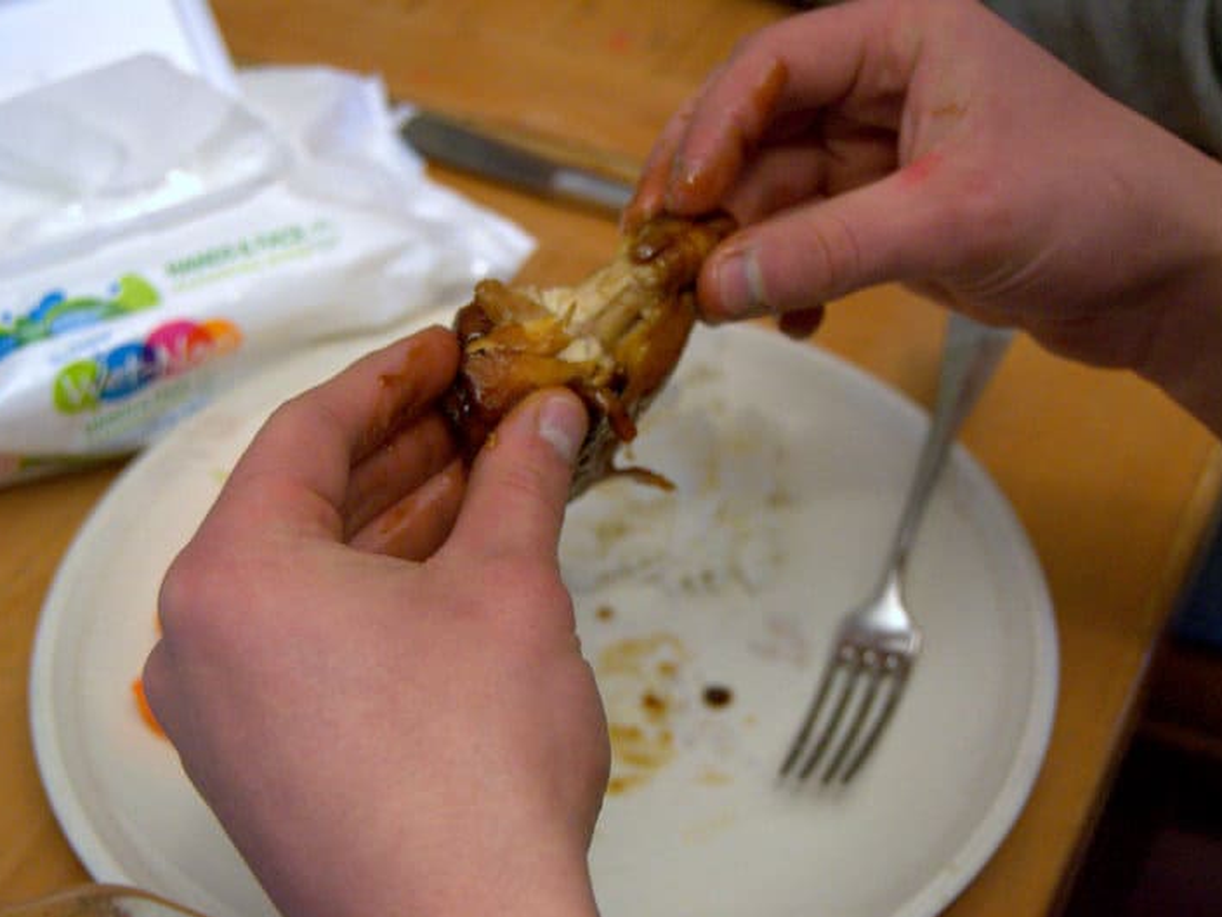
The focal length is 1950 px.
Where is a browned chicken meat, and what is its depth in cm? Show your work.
Location: (587, 341)
Edge pixels: (455, 428), (733, 226)
Size in pixels = √((733 - 455)² + (428 - 226)²) = 344 px
True size ≈ 8.4 cm
Distance = focal length · true size / size in pixels = 1950 · 8.4 / 344 = 47.6 cm
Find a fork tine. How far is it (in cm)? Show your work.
Location: (811, 716)
Edge pixels: (783, 775), (837, 655)
Size in pixels = √((837 - 783)² + (775 - 655)²) = 132 px
True size ≈ 3.4 cm
Distance = focal length · true size / size in pixels = 1950 · 3.4 / 132 = 50.2 cm
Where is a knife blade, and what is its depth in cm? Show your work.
Location: (511, 162)
Edge pixels: (401, 127), (629, 200)
Size in pixels = √((629 - 401)² + (200 - 127)²) = 239 px
True size ≈ 7.9 cm
Distance = focal length · true size / size in pixels = 1950 · 7.9 / 239 = 64.5 cm
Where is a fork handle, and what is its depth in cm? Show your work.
Location: (946, 417)
Edge pixels: (887, 577), (981, 323)
Size in pixels = √((981 - 887)² + (577 - 323)²) = 271 px
True size ≈ 7.4 cm
Distance = focal length · true size / size in pixels = 1950 · 7.4 / 271 = 53.2 cm
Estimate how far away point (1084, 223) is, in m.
0.476
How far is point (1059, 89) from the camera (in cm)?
47.8
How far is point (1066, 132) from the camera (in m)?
0.475
